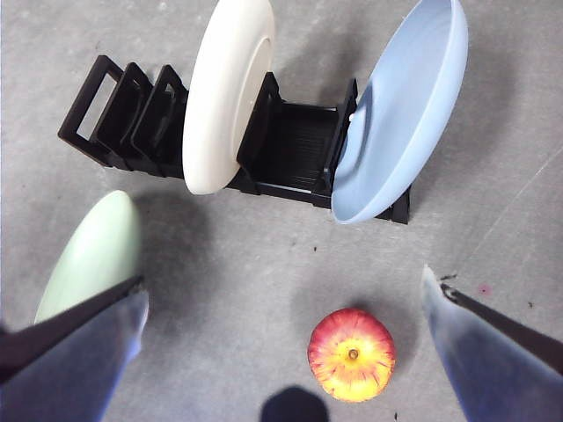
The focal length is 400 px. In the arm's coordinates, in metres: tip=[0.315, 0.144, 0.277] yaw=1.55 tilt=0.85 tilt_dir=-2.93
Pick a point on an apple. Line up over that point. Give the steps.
Apple: at (352, 354)
Where the gripper would land: (352, 351)
Gap right in the image ~ 0.000 m
Gap up in the image ~ -0.002 m
Image right, in the arm's axes = (cos(yaw), sin(yaw)) = (cos(1.55), sin(1.55)) = (0.021, 1.000)
Image up, in the arm's axes = (-sin(yaw), cos(yaw)) = (-1.000, 0.021)
Move = gap right * image right + gap up * image up = 0.000 * (0.021, 1.000) + (-0.002) * (-1.000, 0.021) = (0.002, 0.000) m
New position = tip + move = (0.315, 0.144) + (0.002, 0.000) = (0.317, 0.144) m
Distance to move = sqrt(0.002**2 + 0.000**2) = 0.002 m
Lined up to begin with (within 0.02 m)? 0.002 < 0.02, so yes
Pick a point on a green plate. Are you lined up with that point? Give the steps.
Green plate: at (92, 255)
Where the gripper would land: (352, 351)
Gap right in the image ~ -0.255 m
Gap up in the image ~ 0.098 m
Image right, in the arm's axes = (cos(yaw), sin(yaw)) = (cos(1.55), sin(1.55)) = (0.021, 1.000)
Image up, in the arm's axes = (-sin(yaw), cos(yaw)) = (-1.000, 0.021)
Move = gap right * image right + gap up * image up = -0.255 * (0.021, 1.000) + 0.098 * (-1.000, 0.021) = (-0.103, -0.253) m
New position = tip + move = (0.315, 0.144) + (-0.103, -0.253) = (0.212, -0.109) m
Distance to move = sqrt((-0.103)**2 + (-0.253)**2) = 0.273 m
Lined up (within 0.02 m)? 0.273 >= 0.02, so no
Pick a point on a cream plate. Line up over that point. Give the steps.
Cream plate: at (227, 92)
Where the gripper would land: (352, 351)
Gap right in the image ~ -0.069 m
Gap up in the image ~ 0.172 m
Image right, in the arm's axes = (cos(yaw), sin(yaw)) = (cos(1.55), sin(1.55)) = (0.021, 1.000)
Image up, in the arm's axes = (-sin(yaw), cos(yaw)) = (-1.000, 0.021)
Move = gap right * image right + gap up * image up = -0.069 * (0.021, 1.000) + 0.172 * (-1.000, 0.021) = (-0.173, -0.065) m
New position = tip + move = (0.315, 0.144) + (-0.173, -0.065) = (0.142, 0.079) m
Distance to move = sqrt((-0.173)**2 + (-0.065)**2) = 0.185 m
Lined up to begin with (within 0.02 m)? 0.185 >= 0.02, so no
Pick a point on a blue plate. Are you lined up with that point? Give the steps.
Blue plate: at (400, 115)
Where the gripper would land: (352, 351)
Gap right in the image ~ 0.059 m
Gap up in the image ~ 0.198 m
Image right, in the arm's axes = (cos(yaw), sin(yaw)) = (cos(1.55), sin(1.55)) = (0.021, 1.000)
Image up, in the arm's axes = (-sin(yaw), cos(yaw)) = (-1.000, 0.021)
Move = gap right * image right + gap up * image up = 0.059 * (0.021, 1.000) + 0.198 * (-1.000, 0.021) = (-0.197, 0.063) m
New position = tip + move = (0.315, 0.144) + (-0.197, 0.063) = (0.118, 0.207) m
Distance to move = sqrt((-0.197)**2 + 0.063**2) = 0.207 m
Lined up (within 0.02 m)? 0.207 >= 0.02, so no
